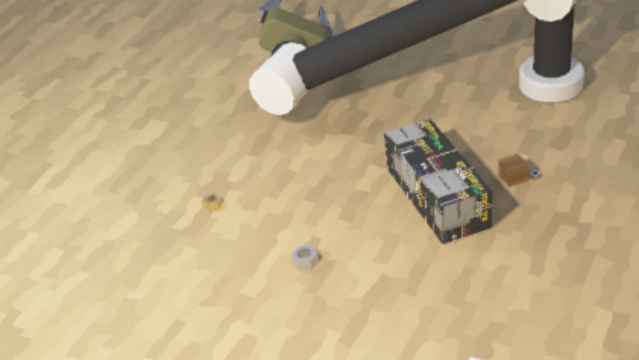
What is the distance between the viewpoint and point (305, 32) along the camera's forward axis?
5.461ft

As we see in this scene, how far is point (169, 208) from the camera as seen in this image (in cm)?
151.1

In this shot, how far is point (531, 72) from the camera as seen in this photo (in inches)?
64.51

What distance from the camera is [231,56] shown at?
184.6cm

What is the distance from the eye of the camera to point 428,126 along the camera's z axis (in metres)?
1.490

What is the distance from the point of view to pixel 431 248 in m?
1.379

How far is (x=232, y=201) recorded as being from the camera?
1.509 metres

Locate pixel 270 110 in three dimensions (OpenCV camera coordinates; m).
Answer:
(-0.075, -0.108, 1.576)

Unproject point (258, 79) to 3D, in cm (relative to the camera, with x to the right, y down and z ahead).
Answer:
(-9.3, -15.3, 155.0)

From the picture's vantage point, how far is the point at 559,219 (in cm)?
139.8

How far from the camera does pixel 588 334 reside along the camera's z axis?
4.010 feet
